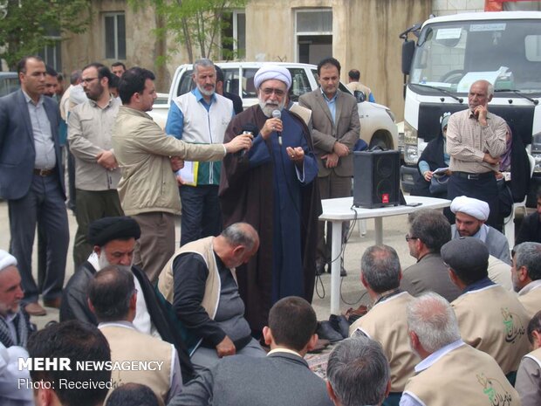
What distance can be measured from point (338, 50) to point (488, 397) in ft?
60.3

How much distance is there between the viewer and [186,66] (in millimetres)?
13305

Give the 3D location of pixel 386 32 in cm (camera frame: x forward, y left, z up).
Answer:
(2192, -280, 412)

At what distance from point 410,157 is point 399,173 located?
321cm

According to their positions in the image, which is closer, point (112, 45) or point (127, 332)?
point (127, 332)

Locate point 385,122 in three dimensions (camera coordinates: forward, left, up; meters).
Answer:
(15.65, -1.98, 1.39)

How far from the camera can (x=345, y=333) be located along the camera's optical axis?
267 inches

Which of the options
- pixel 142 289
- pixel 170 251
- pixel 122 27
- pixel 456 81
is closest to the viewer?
pixel 142 289

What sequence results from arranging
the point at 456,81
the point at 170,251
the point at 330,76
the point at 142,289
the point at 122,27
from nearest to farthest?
the point at 142,289
the point at 170,251
the point at 330,76
the point at 456,81
the point at 122,27

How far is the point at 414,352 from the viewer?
428 cm

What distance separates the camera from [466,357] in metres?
3.77

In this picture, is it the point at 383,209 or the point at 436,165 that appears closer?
the point at 383,209

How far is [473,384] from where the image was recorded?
3.67 m

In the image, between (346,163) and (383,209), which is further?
(346,163)

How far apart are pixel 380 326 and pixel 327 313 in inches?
119

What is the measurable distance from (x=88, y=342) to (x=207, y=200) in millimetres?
4631

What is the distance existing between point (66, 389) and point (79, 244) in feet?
15.7

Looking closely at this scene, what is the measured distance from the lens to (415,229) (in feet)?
19.1

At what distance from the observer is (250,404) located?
342cm

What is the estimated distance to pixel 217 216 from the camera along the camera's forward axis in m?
7.72

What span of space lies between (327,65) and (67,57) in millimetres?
18964

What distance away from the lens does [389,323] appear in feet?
15.0

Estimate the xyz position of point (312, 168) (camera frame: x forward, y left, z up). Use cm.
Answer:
(663, -31, 26)
